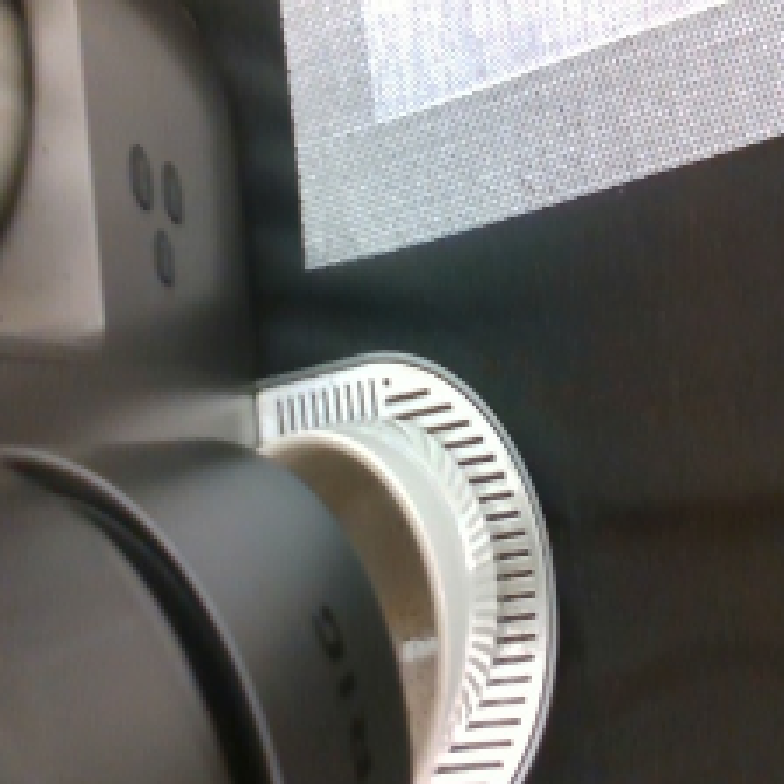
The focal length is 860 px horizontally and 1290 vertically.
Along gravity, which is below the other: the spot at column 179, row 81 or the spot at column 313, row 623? the spot at column 179, row 81
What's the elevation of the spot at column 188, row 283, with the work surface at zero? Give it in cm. 7.1 cm
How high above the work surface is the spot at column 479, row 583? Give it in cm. 3.7 cm
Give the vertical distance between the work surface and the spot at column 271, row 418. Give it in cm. 1.9 cm
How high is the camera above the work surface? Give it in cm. 38.7 cm
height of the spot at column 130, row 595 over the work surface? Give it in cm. 26.8 cm
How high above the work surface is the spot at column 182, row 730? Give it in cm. 27.0 cm
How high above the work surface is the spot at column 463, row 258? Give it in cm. 0.0 cm
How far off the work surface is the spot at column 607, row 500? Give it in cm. 0.0 cm
